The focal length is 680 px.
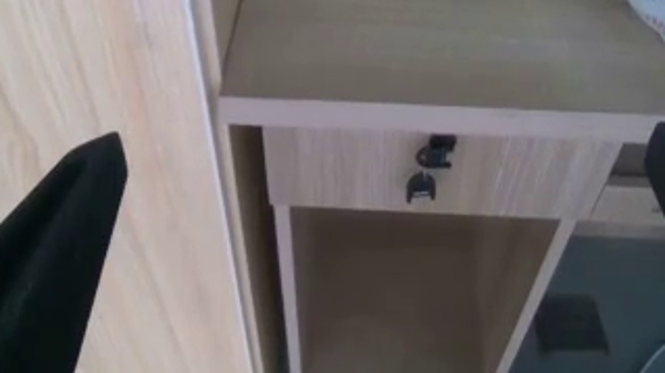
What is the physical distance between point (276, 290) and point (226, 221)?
0.784ft

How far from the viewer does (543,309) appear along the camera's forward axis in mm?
1092

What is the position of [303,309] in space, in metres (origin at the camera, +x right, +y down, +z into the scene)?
(-0.038, 0.156, 0.866)

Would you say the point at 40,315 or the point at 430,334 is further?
the point at 430,334

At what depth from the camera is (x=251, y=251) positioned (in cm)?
66.4

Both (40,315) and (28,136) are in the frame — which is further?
(28,136)

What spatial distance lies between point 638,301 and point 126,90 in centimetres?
93.6

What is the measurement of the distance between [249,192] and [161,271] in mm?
127

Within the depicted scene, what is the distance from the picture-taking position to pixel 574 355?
1.07 metres

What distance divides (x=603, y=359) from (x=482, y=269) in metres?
0.27

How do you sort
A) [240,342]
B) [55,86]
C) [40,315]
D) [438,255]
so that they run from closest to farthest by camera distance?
[40,315]
[55,86]
[240,342]
[438,255]

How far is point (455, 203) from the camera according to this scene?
591 mm

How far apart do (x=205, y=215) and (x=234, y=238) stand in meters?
0.04

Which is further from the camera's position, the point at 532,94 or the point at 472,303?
the point at 472,303

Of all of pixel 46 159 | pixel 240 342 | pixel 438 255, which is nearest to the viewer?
pixel 46 159

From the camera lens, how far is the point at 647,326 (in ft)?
3.60

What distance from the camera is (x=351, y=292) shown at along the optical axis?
1.01 meters

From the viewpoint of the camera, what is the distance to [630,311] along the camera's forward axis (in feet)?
3.65

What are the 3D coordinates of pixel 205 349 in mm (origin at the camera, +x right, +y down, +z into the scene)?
(-144, 185, 774)

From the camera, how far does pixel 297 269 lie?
2.375ft

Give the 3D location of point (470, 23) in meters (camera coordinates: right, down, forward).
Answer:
(0.111, -0.131, 0.558)

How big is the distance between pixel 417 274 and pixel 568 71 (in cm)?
55.5

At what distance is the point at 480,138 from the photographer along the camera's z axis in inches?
20.90
